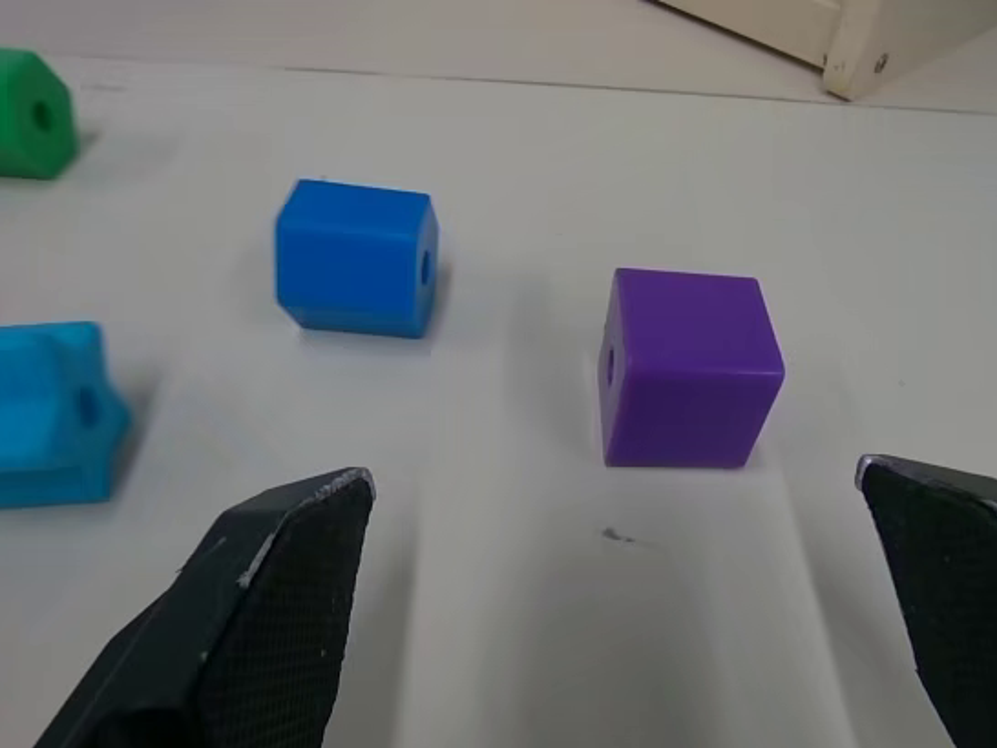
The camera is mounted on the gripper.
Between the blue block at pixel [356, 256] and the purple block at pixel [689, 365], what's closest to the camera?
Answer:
The purple block.
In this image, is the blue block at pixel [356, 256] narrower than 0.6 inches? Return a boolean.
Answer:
False
